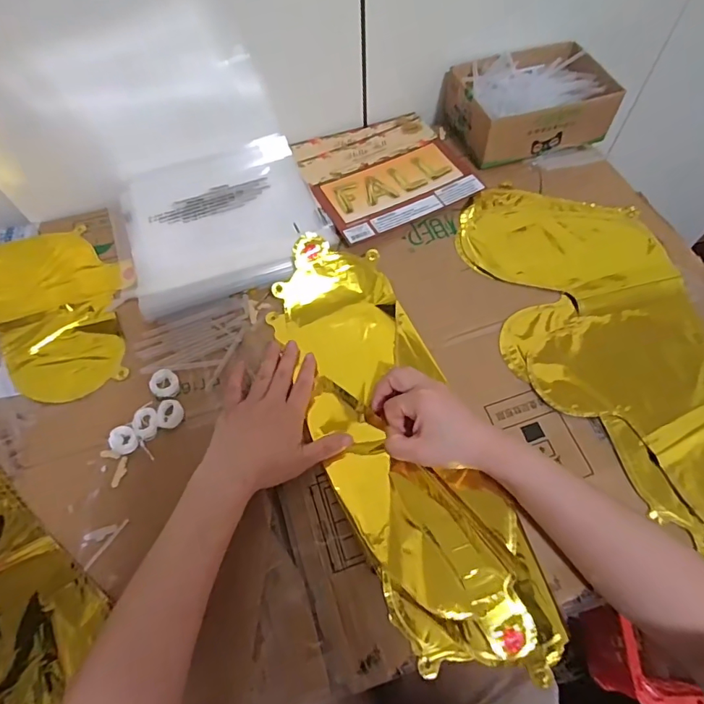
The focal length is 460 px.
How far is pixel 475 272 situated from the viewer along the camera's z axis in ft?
1.706

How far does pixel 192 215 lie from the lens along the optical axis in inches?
21.77

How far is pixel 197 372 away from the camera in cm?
47.4

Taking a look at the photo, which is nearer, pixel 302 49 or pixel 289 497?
pixel 289 497

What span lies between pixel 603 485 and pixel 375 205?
387 millimetres

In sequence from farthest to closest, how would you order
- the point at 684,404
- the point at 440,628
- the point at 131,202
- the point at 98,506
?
the point at 131,202, the point at 684,404, the point at 98,506, the point at 440,628

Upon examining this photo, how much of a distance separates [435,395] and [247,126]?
1.430 feet

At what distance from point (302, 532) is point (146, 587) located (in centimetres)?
13.1

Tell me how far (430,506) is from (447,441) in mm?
58

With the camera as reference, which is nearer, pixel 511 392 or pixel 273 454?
pixel 273 454

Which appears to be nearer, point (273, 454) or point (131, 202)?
point (273, 454)

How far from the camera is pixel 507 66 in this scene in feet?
1.919

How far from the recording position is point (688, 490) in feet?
1.322

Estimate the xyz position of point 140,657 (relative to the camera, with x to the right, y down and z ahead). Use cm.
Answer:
(-12.9, 18.6, 29.0)

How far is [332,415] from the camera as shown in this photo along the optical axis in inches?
17.46

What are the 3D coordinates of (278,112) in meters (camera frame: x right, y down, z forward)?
(-0.095, -0.312, 0.595)

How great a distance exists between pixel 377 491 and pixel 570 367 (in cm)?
23.0

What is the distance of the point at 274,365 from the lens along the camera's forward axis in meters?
0.457

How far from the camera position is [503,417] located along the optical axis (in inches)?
17.35

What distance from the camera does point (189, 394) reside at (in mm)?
462

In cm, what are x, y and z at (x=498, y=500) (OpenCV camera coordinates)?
(12.9, 12.9, 40.5)

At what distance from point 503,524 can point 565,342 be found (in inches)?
7.67

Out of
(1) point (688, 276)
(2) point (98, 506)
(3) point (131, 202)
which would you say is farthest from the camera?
(3) point (131, 202)
